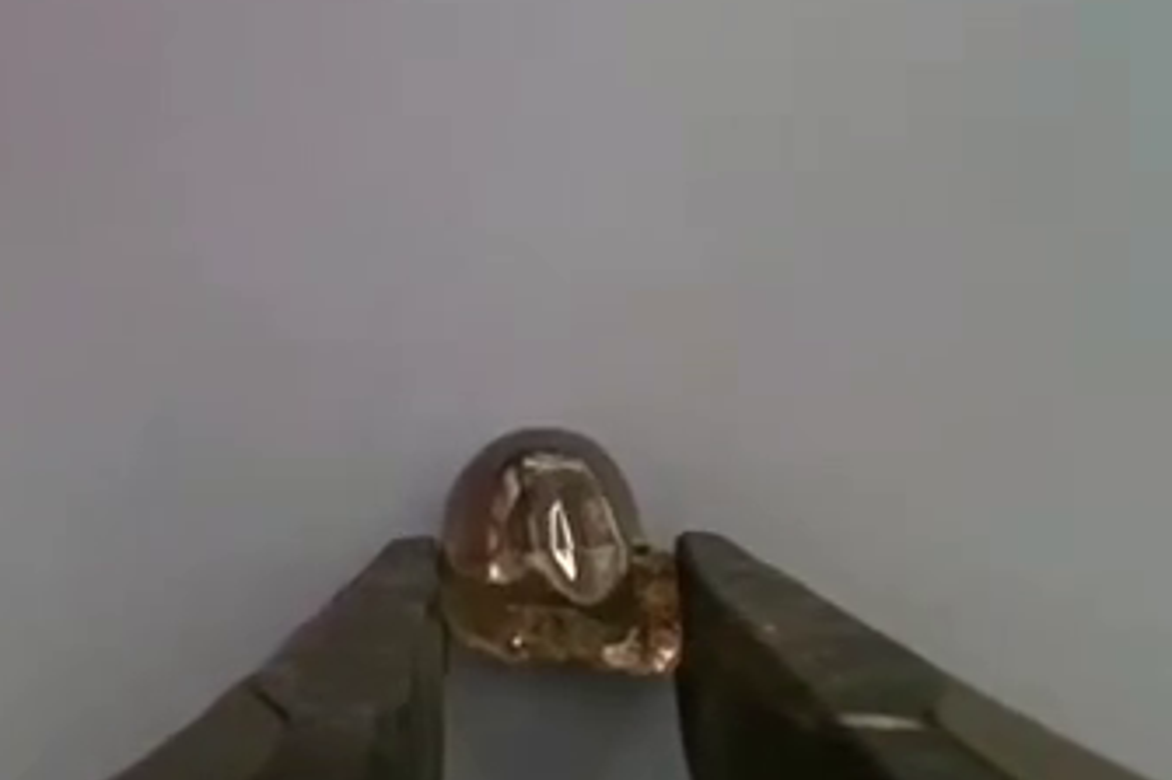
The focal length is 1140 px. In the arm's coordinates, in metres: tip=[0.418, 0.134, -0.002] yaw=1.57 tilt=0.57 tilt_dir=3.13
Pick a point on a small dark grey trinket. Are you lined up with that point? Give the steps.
Small dark grey trinket: pixel (544, 561)
Spot straight below the gripper: (567, 603)
Error right in the picture ≈ -0.003 m
Error up in the picture ≈ 0.003 m
Picture right, in the arm's axes = (cos(yaw), sin(yaw)) = (cos(1.57), sin(1.57)) = (0.001, 1.000)
Picture up, in the arm's axes = (-sin(yaw), cos(yaw)) = (-1.000, 0.001)
Move = error right × picture right + error up × picture up = -0.003 × (0.001, 1.000) + 0.003 × (-1.000, 0.001) = (-0.003, -0.003) m
New position = tip + move = (0.418, 0.134) + (-0.003, -0.003) = (0.415, 0.131) m
Distance to move = √((-0.003)² + (-0.003)²) = 0.004 m
Lined up (within 0.02 m)? 0.004 < 0.02, so yes
